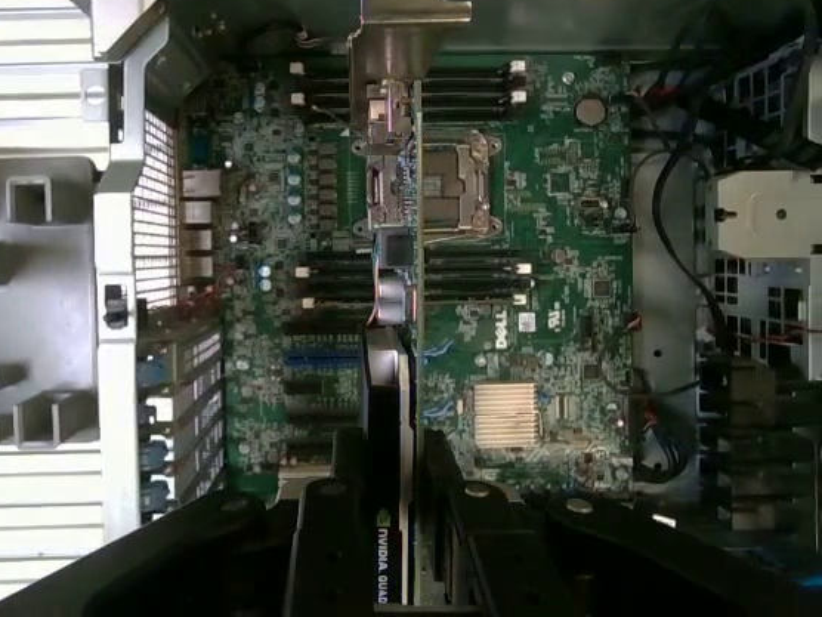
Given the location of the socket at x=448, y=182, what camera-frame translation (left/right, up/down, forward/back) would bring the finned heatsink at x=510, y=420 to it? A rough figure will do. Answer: 4cm left, 16cm up, 0cm back.
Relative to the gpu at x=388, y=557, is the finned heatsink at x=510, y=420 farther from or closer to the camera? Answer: Farther.
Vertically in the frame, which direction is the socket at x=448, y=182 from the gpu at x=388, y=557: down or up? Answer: Up.
